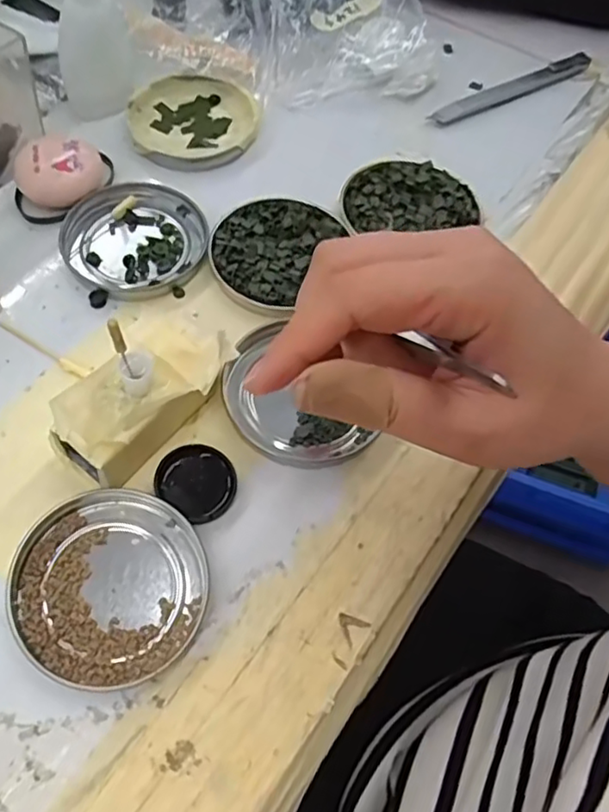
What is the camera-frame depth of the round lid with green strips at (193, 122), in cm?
40.0
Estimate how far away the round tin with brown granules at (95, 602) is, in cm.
26.2
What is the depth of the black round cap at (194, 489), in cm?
28.7
